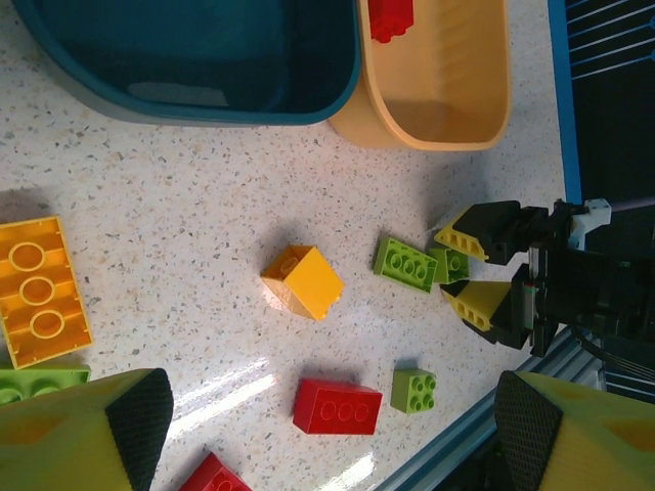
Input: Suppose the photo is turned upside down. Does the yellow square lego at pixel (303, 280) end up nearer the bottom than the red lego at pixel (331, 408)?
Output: yes
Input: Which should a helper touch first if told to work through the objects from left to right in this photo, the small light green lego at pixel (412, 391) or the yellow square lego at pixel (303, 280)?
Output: the yellow square lego
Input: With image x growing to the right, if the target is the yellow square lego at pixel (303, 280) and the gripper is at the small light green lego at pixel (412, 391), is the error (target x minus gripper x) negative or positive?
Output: negative
